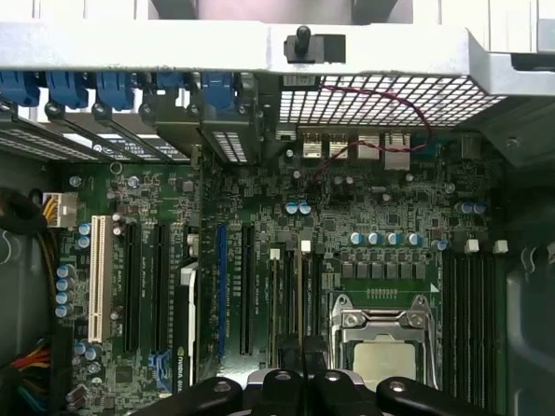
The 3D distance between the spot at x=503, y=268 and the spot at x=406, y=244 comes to 2.9 inches.
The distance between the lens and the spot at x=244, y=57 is 4.6 inches.
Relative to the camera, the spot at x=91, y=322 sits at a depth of 9.6 inches.
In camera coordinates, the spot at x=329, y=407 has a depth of 3.8 inches.
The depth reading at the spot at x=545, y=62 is 5.4 inches.
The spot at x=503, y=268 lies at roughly 10.4 inches from the camera.
